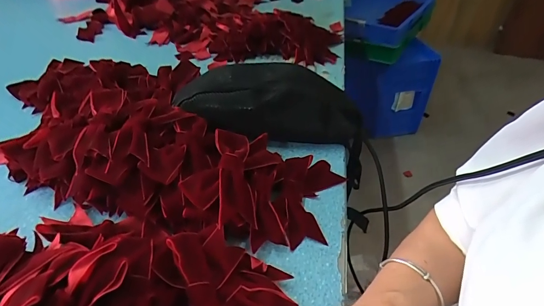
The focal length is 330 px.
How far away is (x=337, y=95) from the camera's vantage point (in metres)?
0.508

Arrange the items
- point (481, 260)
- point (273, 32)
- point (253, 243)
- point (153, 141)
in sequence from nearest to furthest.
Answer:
point (481, 260), point (253, 243), point (153, 141), point (273, 32)

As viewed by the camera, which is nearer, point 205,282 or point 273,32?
point 205,282

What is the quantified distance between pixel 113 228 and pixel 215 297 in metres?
0.144

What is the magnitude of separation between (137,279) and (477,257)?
0.266m

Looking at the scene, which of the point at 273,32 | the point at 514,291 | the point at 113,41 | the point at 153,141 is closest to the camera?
the point at 514,291

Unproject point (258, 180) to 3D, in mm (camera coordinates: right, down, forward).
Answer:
(-15, 31, 379)

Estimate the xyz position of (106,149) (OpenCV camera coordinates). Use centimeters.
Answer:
(-17.6, -0.4, 35.2)

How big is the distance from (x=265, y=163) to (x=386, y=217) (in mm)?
194

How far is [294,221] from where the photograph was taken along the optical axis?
14.82 inches

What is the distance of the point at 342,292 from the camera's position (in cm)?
32.4

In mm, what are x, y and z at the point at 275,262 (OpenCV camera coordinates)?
(3, 115, 348)

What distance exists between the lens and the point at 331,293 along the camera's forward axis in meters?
0.323

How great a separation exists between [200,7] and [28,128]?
0.462m

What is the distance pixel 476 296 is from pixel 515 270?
3.3cm

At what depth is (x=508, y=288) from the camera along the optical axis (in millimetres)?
197

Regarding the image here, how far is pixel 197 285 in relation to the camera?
0.971 feet

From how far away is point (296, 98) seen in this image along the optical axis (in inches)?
18.01

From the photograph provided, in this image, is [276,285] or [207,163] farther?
[207,163]

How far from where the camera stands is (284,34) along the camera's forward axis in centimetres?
66.7

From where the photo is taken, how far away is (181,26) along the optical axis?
77.3 cm

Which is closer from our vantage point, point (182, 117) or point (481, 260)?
point (481, 260)
